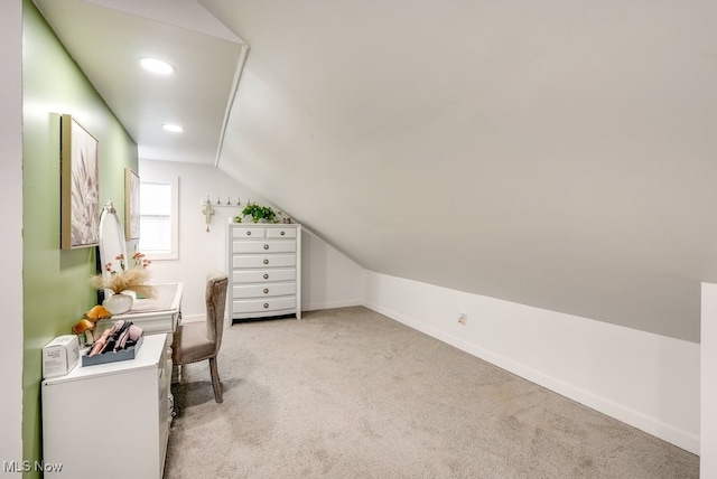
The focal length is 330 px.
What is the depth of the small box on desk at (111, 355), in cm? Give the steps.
Opposite edges: (81, 365), (139, 347)
Physical span ~ 28.6 cm
Apparent span = sqrt((139 - 81)**2 + (365 - 347)**2) = 61 px
Distance = focal length * physical span / apparent span = 330 * 28.6 / 61 = 154.7 cm
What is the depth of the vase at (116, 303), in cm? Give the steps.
Opposite edges: (102, 303), (133, 303)
Physical span ~ 18.6 cm
Apparent span = 133 - 102 = 31 px
Distance = focal length * physical span / apparent span = 330 * 18.6 / 31 = 198.0 cm
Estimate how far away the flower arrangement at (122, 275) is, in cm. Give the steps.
Opposite edges: (90, 279), (149, 279)
Physical span ~ 35.6 cm
Apparent span = 149 - 90 = 59 px
Distance = focal length * physical span / apparent span = 330 * 35.6 / 59 = 199.1 cm
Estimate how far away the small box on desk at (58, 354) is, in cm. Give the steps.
Opposite edges: (60, 335), (60, 376)
Physical span ~ 17.7 cm
Apparent span = 376 - 335 = 41 px
Distance = focal length * physical span / apparent span = 330 * 17.7 / 41 = 142.5 cm
